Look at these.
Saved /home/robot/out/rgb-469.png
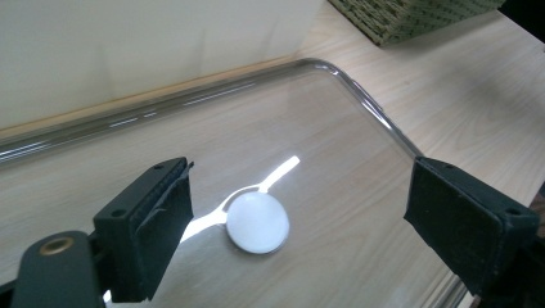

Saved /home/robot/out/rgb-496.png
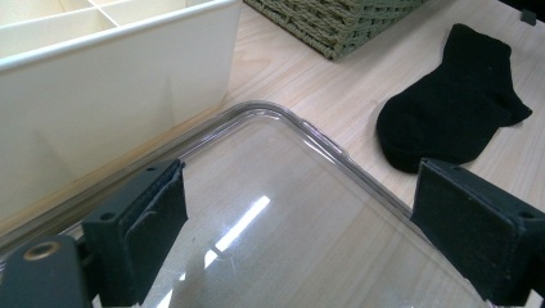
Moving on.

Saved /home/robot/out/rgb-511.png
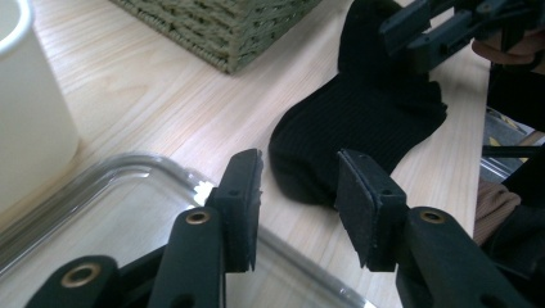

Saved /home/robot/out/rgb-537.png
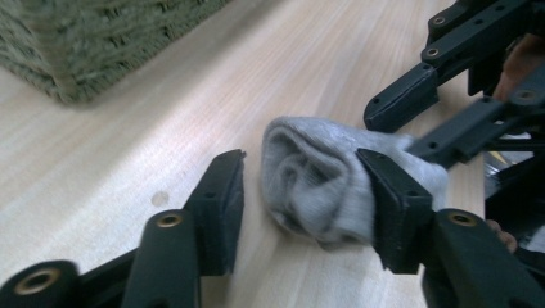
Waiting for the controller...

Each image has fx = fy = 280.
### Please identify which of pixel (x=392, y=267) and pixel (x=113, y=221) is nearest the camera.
pixel (x=392, y=267)

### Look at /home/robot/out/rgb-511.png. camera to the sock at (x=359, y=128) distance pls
around 20.2 centimeters

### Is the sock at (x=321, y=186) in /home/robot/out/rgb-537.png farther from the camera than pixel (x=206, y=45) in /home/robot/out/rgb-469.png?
no

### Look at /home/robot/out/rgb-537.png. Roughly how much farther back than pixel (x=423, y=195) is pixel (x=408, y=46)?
around 16.5 centimeters

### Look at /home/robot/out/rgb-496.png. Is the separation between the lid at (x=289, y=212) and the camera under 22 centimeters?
yes

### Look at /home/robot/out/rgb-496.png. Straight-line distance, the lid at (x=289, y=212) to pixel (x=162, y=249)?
around 8.8 centimeters

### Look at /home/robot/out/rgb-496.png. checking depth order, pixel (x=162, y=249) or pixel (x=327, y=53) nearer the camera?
pixel (x=162, y=249)

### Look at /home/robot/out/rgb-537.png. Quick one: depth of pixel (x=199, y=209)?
around 7.0 centimeters

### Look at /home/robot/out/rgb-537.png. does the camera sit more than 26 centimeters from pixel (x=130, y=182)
no

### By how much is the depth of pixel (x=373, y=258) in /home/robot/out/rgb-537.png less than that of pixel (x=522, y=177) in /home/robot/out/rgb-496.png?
8.7 centimeters

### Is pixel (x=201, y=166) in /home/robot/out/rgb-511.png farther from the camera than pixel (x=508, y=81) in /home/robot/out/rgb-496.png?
no

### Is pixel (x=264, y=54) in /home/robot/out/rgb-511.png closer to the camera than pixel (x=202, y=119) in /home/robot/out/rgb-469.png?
no

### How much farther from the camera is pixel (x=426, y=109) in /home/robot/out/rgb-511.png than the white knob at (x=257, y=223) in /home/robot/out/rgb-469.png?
7.1 centimeters

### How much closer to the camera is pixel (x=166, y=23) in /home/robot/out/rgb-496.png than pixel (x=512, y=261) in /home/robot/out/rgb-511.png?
12.8 centimeters

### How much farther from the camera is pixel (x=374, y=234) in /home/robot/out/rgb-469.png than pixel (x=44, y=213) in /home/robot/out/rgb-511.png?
5.0 centimeters

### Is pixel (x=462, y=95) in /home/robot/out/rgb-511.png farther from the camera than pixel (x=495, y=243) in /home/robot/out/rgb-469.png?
yes

